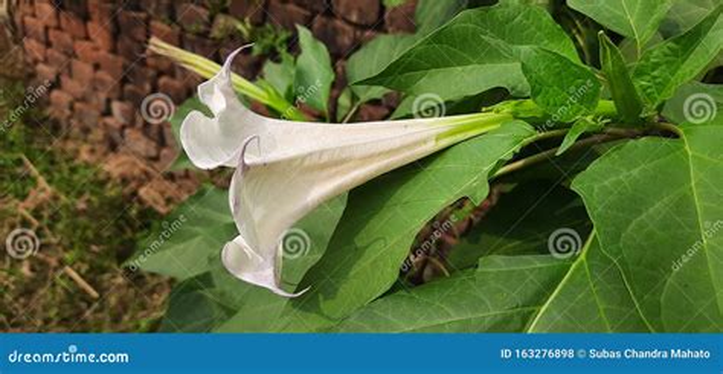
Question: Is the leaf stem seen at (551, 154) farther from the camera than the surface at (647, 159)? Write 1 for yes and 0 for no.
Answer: 1

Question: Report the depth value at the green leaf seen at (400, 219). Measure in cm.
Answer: 66.3 centimeters, roughly.

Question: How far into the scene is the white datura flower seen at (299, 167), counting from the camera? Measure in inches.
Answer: It's about 25.8 inches away.

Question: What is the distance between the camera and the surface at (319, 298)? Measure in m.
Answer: Around 0.670 meters.

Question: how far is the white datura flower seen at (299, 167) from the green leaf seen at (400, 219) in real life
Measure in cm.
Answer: roughly 5.3 centimeters

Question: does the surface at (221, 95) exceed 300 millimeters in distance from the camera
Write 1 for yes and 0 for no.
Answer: 1

